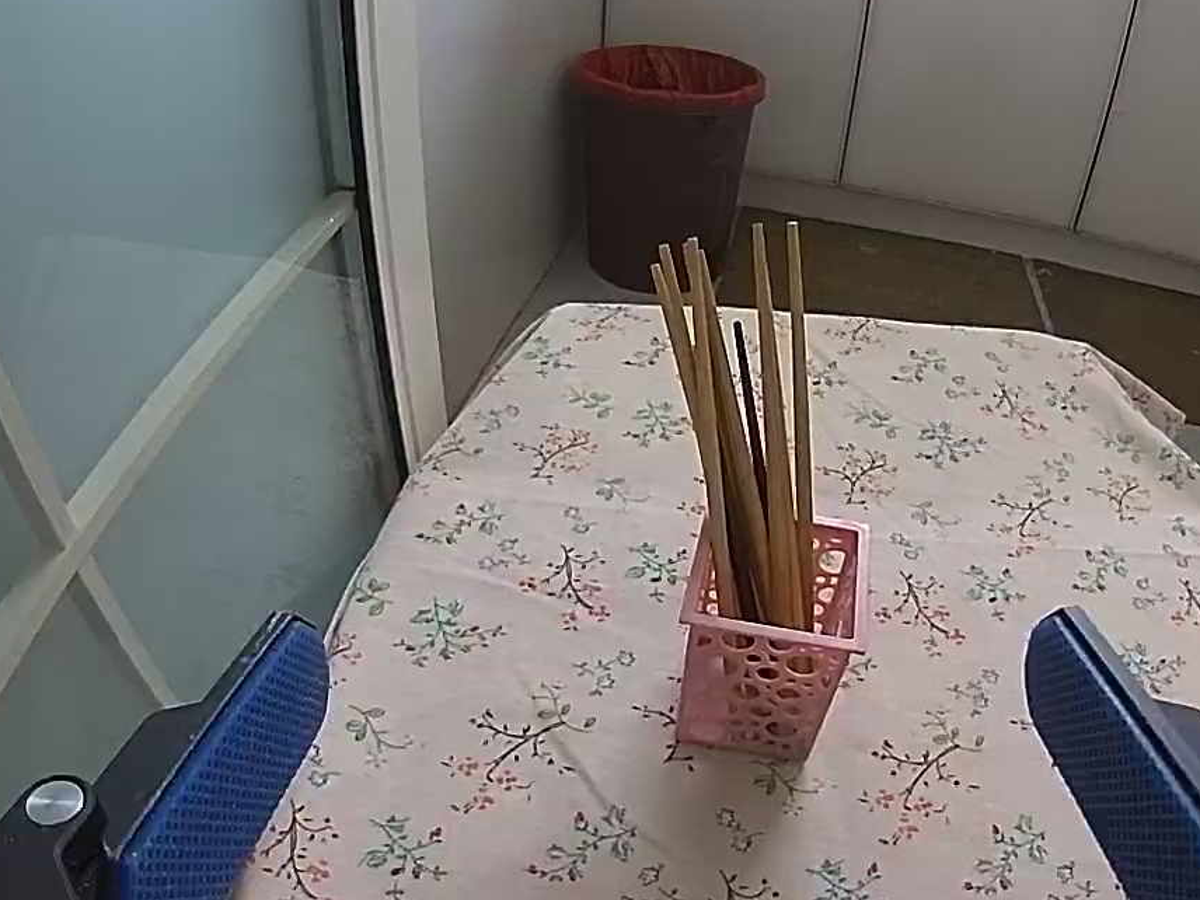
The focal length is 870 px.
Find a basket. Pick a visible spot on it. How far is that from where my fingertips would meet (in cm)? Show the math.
Where the fingertips would meet: at (680, 609), depth ≈ 13.1 cm
Basket: at (754, 683), depth ≈ 36.4 cm
Ahead = object depth - fingertip depth = 36.4 - 13.1 = 23.3 cm
Right of the fingertips ≈ 3.2 cm
Down from the fingertips ≈ 9.7 cm
Straight-line distance = sqrt(ahead^2 + right^2 + down^2) = sqrt(23.3^2 + 3.2^2 + 9.7^2) = 25.4 cm
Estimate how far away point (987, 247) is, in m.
1.38
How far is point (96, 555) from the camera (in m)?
0.25
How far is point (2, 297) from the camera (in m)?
0.20
